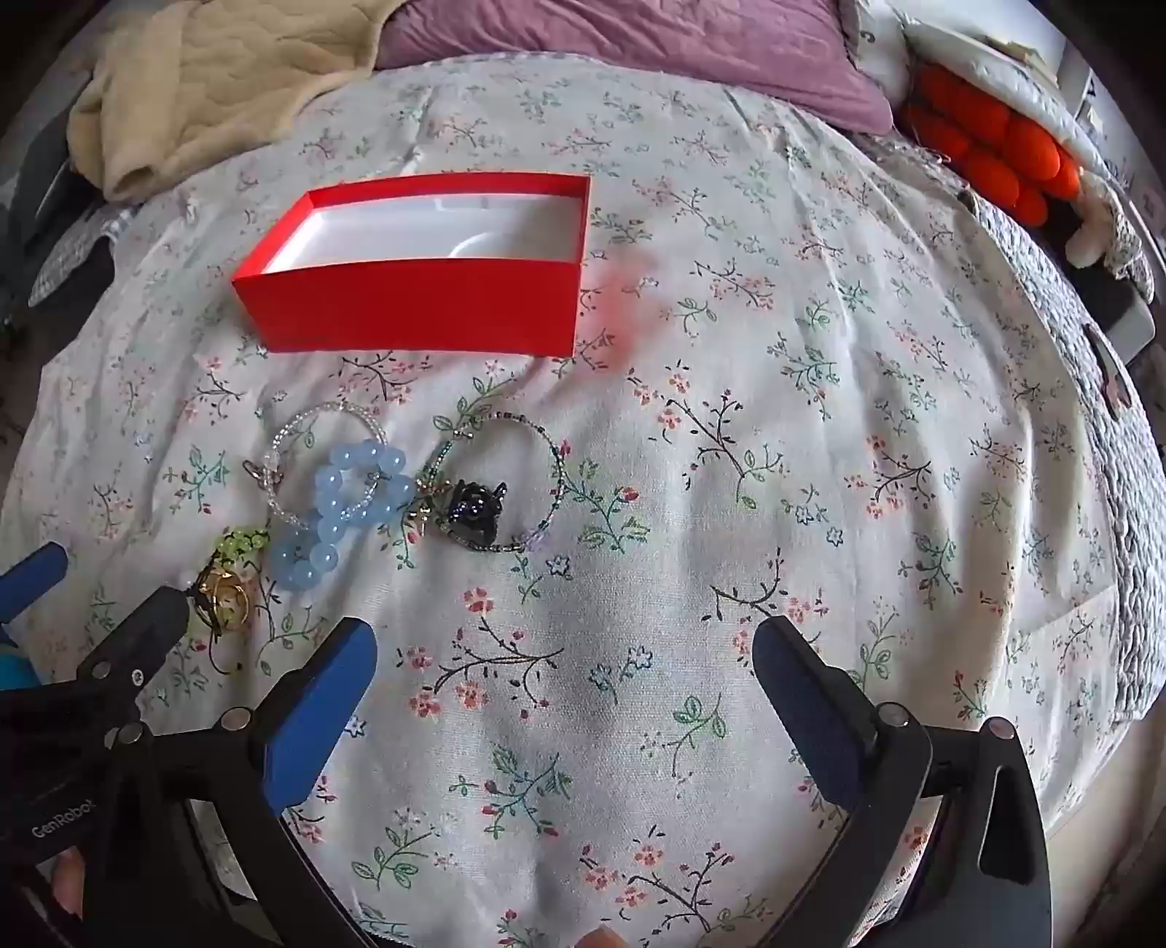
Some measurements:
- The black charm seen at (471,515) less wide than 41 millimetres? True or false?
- True.
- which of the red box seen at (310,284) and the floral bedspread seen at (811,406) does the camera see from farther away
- The floral bedspread.
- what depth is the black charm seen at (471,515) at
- Approx. 172 millimetres.
